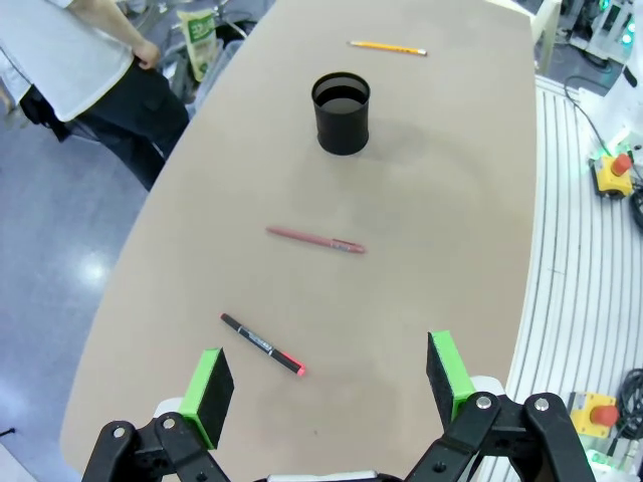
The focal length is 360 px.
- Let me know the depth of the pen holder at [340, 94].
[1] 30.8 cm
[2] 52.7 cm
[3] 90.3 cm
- [2]
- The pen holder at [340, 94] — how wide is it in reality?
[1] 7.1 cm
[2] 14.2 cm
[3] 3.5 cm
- [1]
